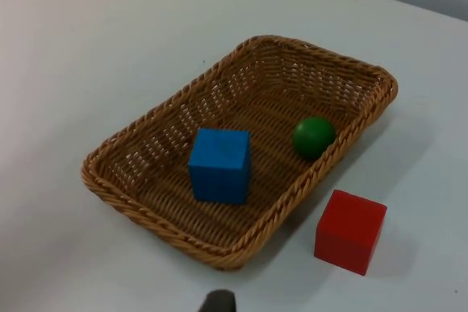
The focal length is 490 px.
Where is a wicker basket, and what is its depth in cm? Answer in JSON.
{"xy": [277, 81], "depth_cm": 59.9}
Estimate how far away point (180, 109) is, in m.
0.520
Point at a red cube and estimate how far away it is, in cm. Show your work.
Pixel: (350, 223)
Opposite edges: (336, 265), (359, 198)
Size in the image = √((359 - 336)² + (265 - 198)²) = 71 px
Actual size ≈ 6.5 cm
Distance = focal length × actual size / size in the image = 490 × 6.5 / 71 = 44.9 cm
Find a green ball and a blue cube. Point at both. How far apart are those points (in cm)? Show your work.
Green ball: pixel (315, 132), depth ≈ 48.8 cm
Blue cube: pixel (219, 163), depth ≈ 44.5 cm
Offset in the image plane ≈ 9.7 cm
Depth offset = 48.8 - 44.5 = 4.3 cm
Distance = √(offset in the image plane² + depth offset²) = √(9.7² + 4.3²) = 10.6 cm
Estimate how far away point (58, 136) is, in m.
0.574
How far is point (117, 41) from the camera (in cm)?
69.7
